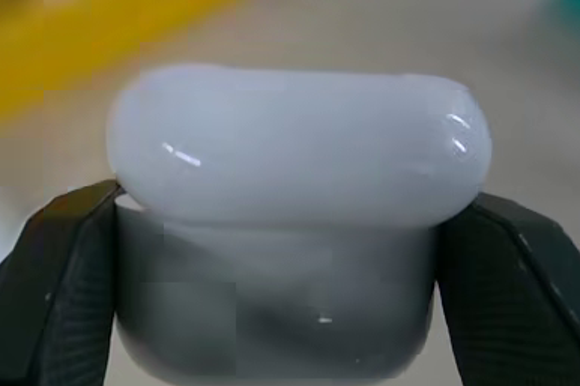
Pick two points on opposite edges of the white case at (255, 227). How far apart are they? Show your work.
Physical span ~ 4.7 cm
Endpoints: (120, 224), (437, 232)
Apparent span = sqrt((437 - 120)**2 + (232 - 224)**2) = 317 px
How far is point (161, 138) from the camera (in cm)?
7.7
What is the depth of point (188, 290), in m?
0.084
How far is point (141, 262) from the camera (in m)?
0.085
